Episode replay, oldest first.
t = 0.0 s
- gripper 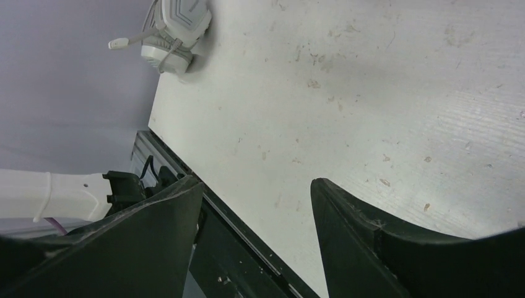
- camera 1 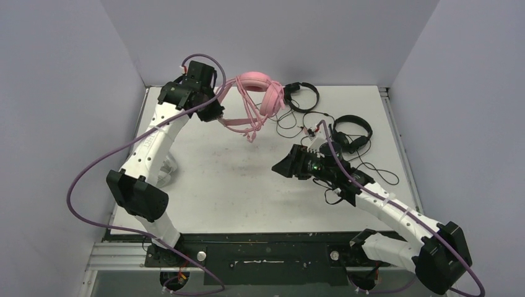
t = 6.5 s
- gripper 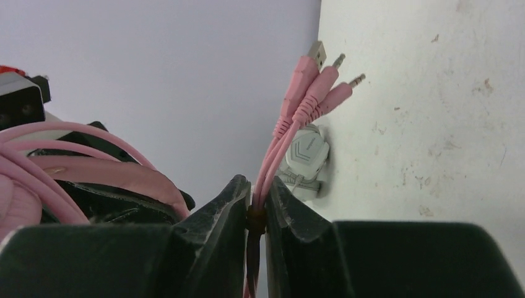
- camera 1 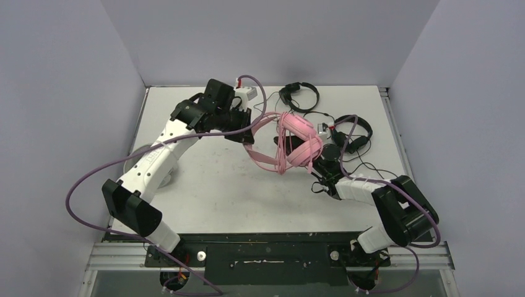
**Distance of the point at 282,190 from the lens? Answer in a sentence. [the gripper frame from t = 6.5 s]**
Looking through the camera, the point at 282,190 is about 0.116 meters away.

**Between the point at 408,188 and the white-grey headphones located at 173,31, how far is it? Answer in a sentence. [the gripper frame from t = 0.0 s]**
Measured point to point, the white-grey headphones located at 173,31 and the point at 408,188 are 0.428 meters apart.

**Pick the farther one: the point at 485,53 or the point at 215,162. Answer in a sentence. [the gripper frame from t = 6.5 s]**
Seen from the camera, of the point at 485,53 and the point at 215,162 the further one is the point at 215,162.

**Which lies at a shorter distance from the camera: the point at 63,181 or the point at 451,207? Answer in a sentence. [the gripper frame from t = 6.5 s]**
In the comparison between the point at 63,181 and the point at 451,207, the closer to the camera is the point at 63,181.

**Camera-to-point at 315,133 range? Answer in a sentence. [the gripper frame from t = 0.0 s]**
The estimated depth of the point at 315,133 from the camera is 0.334 meters.

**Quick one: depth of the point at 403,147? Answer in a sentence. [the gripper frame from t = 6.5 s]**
The point at 403,147 lies at roughly 0.338 meters from the camera.

